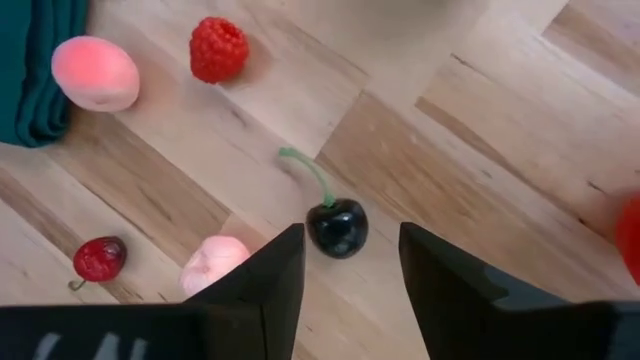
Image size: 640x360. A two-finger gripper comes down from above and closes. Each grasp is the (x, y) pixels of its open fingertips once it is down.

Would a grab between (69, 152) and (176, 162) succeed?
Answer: No

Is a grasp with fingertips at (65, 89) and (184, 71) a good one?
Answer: Yes

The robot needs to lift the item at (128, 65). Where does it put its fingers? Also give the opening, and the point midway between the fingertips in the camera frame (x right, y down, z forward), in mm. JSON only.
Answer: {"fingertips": [[115, 140], [127, 16]], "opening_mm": 58, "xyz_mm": [-98, -48, 154]}

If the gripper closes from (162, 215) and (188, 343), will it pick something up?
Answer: No

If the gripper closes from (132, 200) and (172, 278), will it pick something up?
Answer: No

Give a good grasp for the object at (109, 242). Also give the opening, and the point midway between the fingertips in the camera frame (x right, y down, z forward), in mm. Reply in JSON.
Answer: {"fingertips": [[96, 217], [129, 293]], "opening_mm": 45, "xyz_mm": [-115, 40, 172]}

